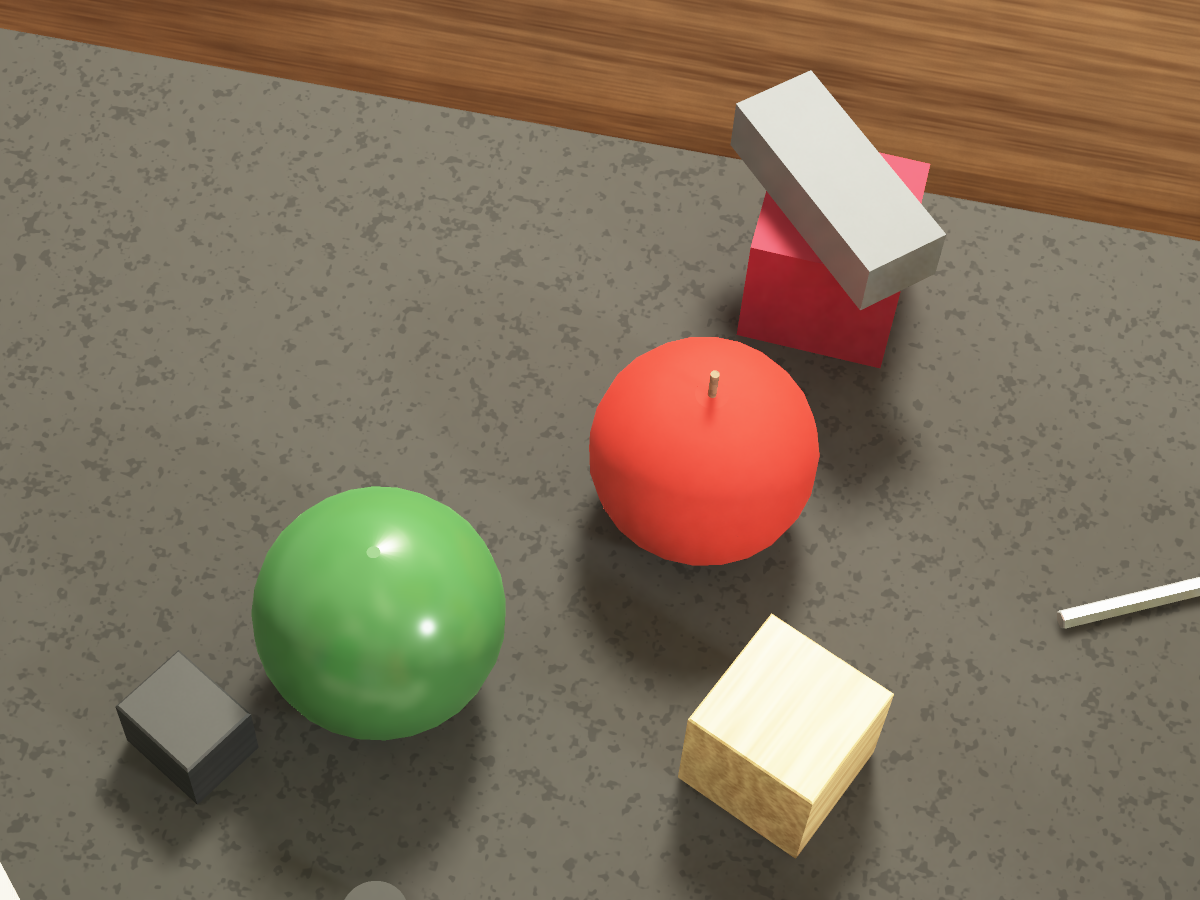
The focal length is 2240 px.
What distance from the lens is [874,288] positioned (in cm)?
64.4

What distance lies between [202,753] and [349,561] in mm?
69

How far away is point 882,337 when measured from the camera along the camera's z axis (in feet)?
2.23

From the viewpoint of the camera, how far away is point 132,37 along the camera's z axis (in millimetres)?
994

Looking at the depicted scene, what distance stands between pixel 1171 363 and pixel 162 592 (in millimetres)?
317

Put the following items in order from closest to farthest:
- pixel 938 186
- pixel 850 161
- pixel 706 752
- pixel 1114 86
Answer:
pixel 706 752 < pixel 850 161 < pixel 1114 86 < pixel 938 186

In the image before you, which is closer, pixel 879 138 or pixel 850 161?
pixel 850 161

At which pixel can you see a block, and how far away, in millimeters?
(836, 189), 648 millimeters

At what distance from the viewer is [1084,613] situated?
2.123ft

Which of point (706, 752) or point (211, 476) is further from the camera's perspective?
point (211, 476)

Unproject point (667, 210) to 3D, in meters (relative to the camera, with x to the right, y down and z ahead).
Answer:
(0.022, -0.077, 0.724)

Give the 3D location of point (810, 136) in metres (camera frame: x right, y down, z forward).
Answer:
(0.062, -0.092, 0.658)

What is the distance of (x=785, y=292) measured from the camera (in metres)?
0.67

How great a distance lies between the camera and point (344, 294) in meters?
0.70

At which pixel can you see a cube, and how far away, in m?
[783, 735], 0.586 m

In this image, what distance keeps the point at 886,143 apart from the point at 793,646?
406 millimetres

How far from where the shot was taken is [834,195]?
64.7 cm

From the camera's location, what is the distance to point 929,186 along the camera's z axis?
974 mm
